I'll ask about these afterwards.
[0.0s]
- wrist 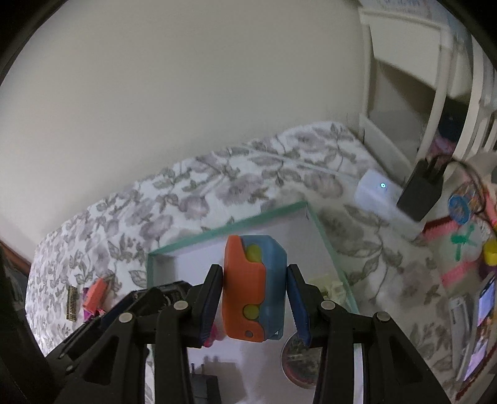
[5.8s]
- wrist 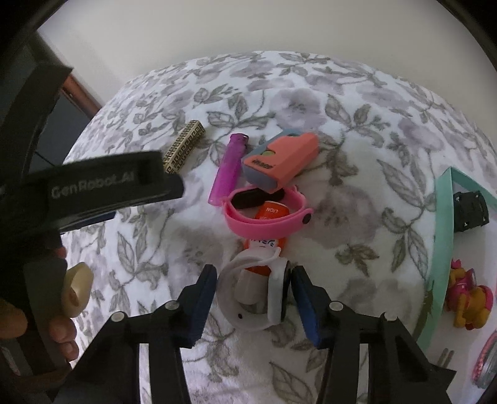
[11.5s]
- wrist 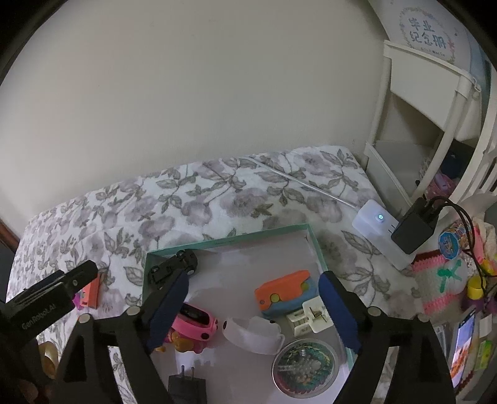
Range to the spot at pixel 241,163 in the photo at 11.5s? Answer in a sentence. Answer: The depth of the spot at pixel 241,163 in the photo at 11.5s is 37 cm.
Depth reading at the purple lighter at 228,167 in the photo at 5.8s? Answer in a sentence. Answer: The scene depth at the purple lighter at 228,167 in the photo at 5.8s is 17 cm.
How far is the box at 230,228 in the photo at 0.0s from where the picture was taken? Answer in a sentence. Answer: Judging by eye, the box at 230,228 in the photo at 0.0s is 24 cm from the camera.
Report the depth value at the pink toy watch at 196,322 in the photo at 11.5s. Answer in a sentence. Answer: From the lens, the pink toy watch at 196,322 in the photo at 11.5s is about 18 cm away.
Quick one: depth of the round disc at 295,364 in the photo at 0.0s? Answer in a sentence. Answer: From where the picture was taken, the round disc at 295,364 in the photo at 0.0s is about 14 cm away.
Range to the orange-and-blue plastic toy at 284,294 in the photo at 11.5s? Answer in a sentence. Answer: The scene depth at the orange-and-blue plastic toy at 284,294 in the photo at 11.5s is 20 cm.
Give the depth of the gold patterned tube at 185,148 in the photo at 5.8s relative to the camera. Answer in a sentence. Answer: The gold patterned tube at 185,148 in the photo at 5.8s lies at roughly 19 cm from the camera.
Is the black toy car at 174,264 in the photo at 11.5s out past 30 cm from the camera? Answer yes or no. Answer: no
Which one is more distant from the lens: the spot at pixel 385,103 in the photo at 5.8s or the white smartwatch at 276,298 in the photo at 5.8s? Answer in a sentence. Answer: Of the pair the spot at pixel 385,103 in the photo at 5.8s and the white smartwatch at 276,298 in the photo at 5.8s, the one farther out is the spot at pixel 385,103 in the photo at 5.8s.
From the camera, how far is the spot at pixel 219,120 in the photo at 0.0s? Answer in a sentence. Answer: The camera is separated from the spot at pixel 219,120 in the photo at 0.0s by 34 cm.
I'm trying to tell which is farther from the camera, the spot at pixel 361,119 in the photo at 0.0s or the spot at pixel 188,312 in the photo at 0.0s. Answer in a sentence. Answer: Out of the spot at pixel 361,119 in the photo at 0.0s and the spot at pixel 188,312 in the photo at 0.0s, the one further from the camera is the spot at pixel 361,119 in the photo at 0.0s.
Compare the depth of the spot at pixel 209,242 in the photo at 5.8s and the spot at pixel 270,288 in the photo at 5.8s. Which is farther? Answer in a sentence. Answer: Of the two, the spot at pixel 209,242 in the photo at 5.8s and the spot at pixel 270,288 in the photo at 5.8s, the farther is the spot at pixel 209,242 in the photo at 5.8s.
